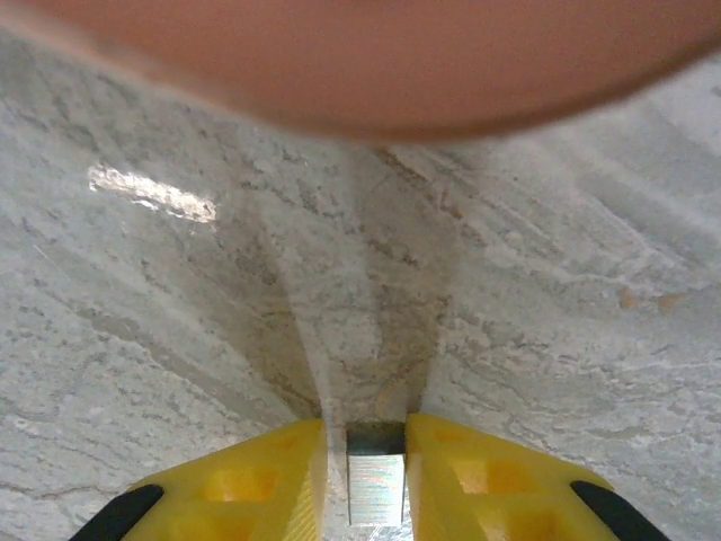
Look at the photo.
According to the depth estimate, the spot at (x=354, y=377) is 86 millimetres from the camera.
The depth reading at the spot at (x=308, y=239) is 71 millimetres.
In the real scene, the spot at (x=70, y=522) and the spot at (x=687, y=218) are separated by 151 millimetres, point to point.
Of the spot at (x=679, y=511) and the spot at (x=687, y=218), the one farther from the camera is the spot at (x=679, y=511).
